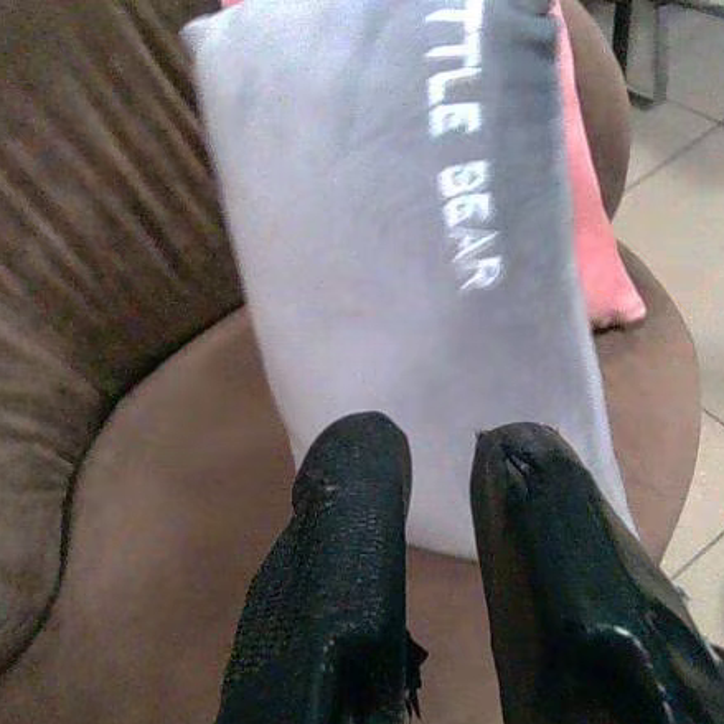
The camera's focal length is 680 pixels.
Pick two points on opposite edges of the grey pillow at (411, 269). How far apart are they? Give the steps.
Real span ≈ 20.4 cm
Edges: (248, 295), (571, 245)
Apparent span = √((571 - 248)² + (295 - 245)²) = 327 px
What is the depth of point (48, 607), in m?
0.610
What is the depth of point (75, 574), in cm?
62.0
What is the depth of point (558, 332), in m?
0.398
